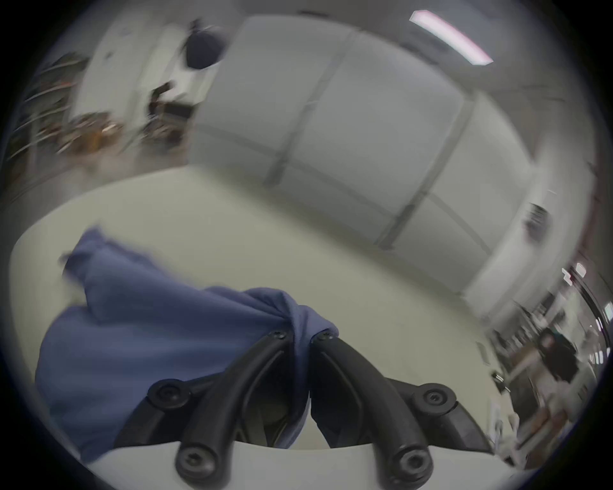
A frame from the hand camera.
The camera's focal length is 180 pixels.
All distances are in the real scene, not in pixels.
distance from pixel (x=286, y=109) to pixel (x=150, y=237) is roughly 46.8 inches
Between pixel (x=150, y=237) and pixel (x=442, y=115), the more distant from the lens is pixel (x=442, y=115).
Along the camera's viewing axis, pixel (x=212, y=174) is 32.7 inches out.
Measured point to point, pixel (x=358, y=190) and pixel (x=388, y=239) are 18.1 inches apart.
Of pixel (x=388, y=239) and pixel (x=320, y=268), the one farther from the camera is pixel (x=388, y=239).
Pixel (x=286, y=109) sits 40.8 inches from the camera.
